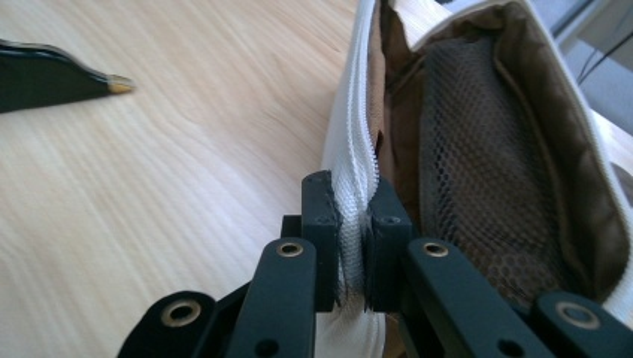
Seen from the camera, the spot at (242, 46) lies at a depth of 0.275 m.
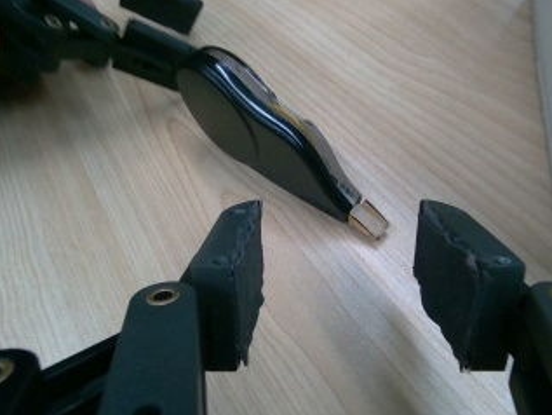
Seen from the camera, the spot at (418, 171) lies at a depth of 0.155 m.
